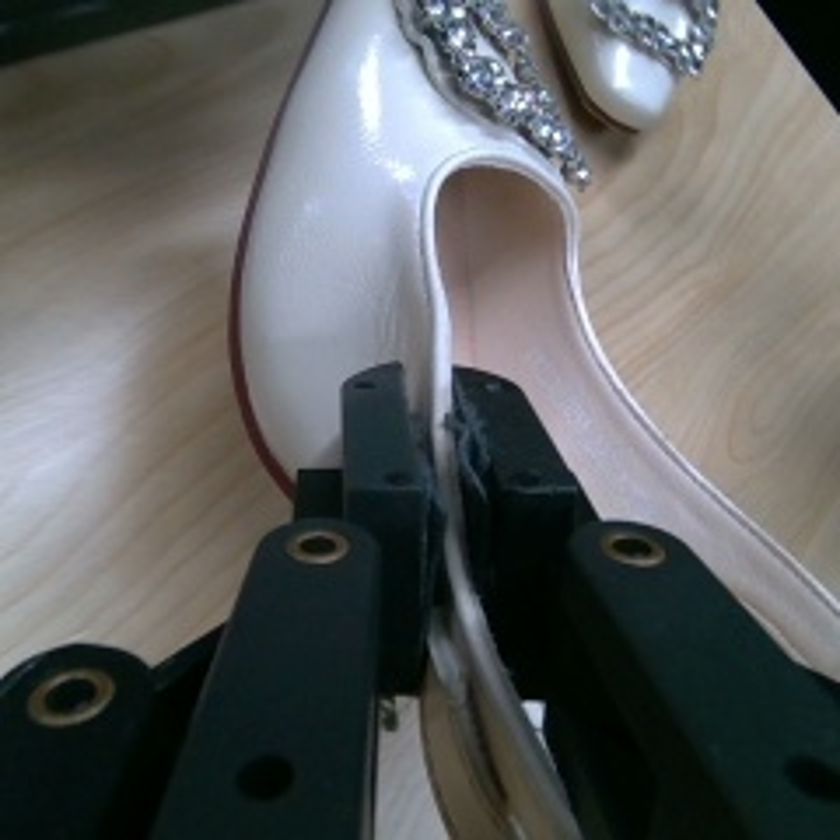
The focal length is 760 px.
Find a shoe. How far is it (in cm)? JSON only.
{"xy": [631, 43], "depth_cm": 29.1}
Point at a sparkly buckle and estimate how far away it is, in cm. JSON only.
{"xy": [470, 43], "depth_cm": 16.2}
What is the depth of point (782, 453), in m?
0.302
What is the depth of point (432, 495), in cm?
9.1
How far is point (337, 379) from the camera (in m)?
0.134
